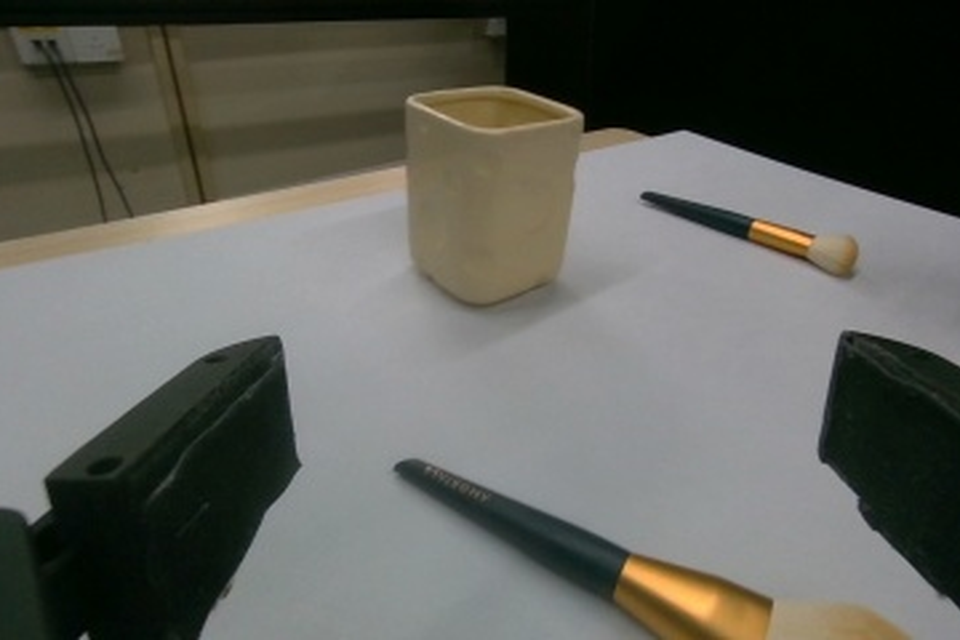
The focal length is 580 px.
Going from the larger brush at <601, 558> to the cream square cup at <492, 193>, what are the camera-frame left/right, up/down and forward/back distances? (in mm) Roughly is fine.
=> 39 mm left, 148 mm up, 106 mm forward.
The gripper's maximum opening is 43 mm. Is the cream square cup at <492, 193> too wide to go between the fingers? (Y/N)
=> Y.
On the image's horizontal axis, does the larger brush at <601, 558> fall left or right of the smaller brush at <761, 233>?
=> Left.
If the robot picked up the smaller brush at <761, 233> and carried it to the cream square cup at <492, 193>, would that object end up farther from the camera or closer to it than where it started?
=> Closer.
